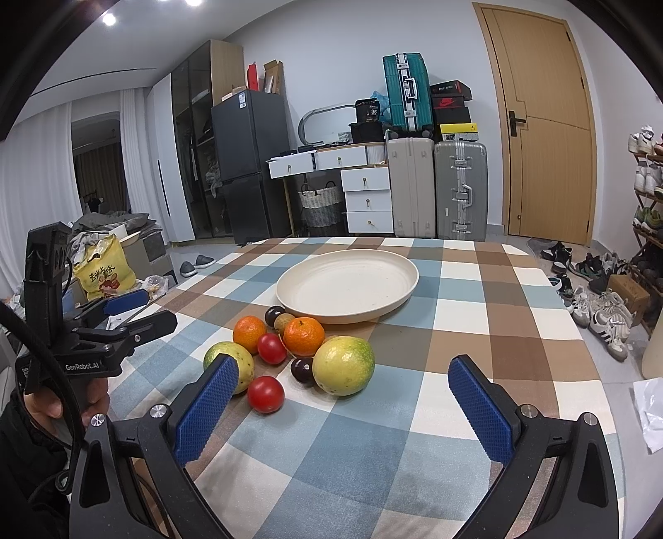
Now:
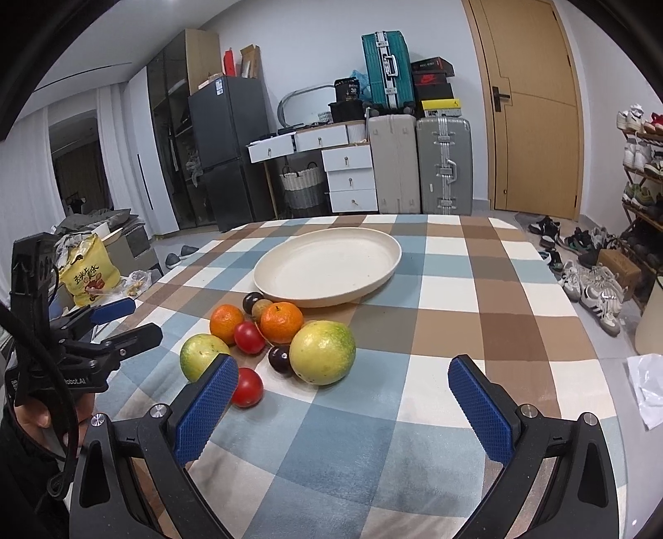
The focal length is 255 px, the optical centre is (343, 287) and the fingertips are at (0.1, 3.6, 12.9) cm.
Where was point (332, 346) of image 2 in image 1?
[354, 360]
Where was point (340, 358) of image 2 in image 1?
[361, 371]
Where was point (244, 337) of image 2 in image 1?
[267, 348]
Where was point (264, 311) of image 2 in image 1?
[287, 324]
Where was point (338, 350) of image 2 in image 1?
[360, 363]
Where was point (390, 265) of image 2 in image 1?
[408, 287]
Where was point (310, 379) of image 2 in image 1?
[332, 389]
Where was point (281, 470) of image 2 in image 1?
[298, 473]
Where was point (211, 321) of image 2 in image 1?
[235, 331]
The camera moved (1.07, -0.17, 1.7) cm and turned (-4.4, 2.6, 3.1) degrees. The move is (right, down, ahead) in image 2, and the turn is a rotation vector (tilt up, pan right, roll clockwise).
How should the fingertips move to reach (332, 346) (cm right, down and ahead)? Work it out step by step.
Match in image 1: (354, 360)
Lens distortion: small
Without the rotation = (354, 360) rotated by (4.4, -2.6, -3.1) degrees = (346, 339)
Shift in x = 346 - 332 = 14 px
Pixels from centre = 346 - 343 = 3 px
Depth = (focal length * move right - pixels from centre * move ahead) / shift = (255 * 1.07 - 3 * 1.7) / 14 = (272.85 - 5.1) / 14 = 267.75 / 14 = 19.1 cm
Right of the camera = (x - centre x) * depth / focal length = (332 - 343) * 19.1 / 255 = -0.8 cm
Down from the camera = (y - centre y) * depth / focal length = (346 - 287) * 19.1 / 255 = 4.4 cm
From the fingertips = (right, down, depth) - fingertips = (-0.8, 4.4, 19.1) - (0.1, 3.6, 12.9) = (-0.9, 0.8, 6.2) cm
Would the fingertips close on that exact spot? no
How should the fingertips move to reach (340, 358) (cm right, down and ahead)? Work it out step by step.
Match in image 1: (361, 371)
Lens distortion: small
Without the rotation = (361, 371) rotated by (4.4, -2.6, -3.1) degrees = (353, 349)
Shift in x = 353 - 340 = 13 px
Pixels from centre = 353 - 343 = 10 px
Depth = (focal length * move right - pixels from centre * move ahead) / shift = (255 * 1.07 - 10 * 1.7) / 13 = (272.85 - 17) / 13 = 255.85 / 13 = 19.7 cm
Right of the camera = (x - centre x) * depth / focal length = (340 - 343) * 19.7 / 255 = -0.2 cm
Down from the camera = (y - centre y) * depth / focal length = (358 - 287) * 19.7 / 255 = 5.5 cm
From the fingertips = (right, down, depth) - fingertips = (-0.2, 5.5, 19.7) - (0.1, 3.6, 12.9) = (-0.3, 1.9, 6.8) cm
Would the fingertips close on that exact spot? no
